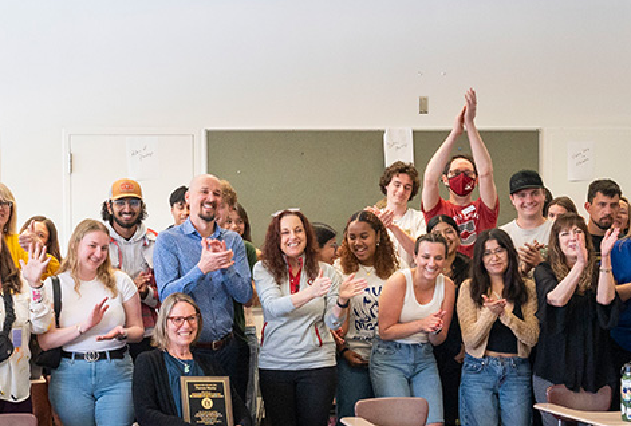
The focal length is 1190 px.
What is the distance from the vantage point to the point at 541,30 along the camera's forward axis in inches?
382

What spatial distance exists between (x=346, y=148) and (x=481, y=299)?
3.52m

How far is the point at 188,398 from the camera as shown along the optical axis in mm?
5370

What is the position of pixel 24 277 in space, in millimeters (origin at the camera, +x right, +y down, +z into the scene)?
(-1376, 310, 5657)

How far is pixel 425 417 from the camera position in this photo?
18.0 ft

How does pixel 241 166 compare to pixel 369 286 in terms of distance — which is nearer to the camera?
pixel 369 286

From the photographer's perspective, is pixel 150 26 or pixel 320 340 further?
pixel 150 26

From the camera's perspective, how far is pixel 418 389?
603 cm

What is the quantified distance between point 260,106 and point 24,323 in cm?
395

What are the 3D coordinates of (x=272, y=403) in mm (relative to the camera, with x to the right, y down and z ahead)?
(-214, 950, 5859)

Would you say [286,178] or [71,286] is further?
[286,178]

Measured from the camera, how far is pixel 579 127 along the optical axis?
975 centimetres

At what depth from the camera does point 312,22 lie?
30.4ft

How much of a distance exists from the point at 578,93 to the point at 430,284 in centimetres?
425

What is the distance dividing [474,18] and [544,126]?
1.04 meters

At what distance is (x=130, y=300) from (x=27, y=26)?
144 inches

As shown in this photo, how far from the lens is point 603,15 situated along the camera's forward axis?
9.84 m

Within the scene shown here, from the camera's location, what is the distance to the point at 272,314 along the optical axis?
5873 mm

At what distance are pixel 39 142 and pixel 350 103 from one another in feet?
7.79

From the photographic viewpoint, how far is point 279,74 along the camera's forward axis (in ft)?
30.2

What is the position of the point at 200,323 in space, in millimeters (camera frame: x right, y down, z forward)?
(-552, 530, 5678)
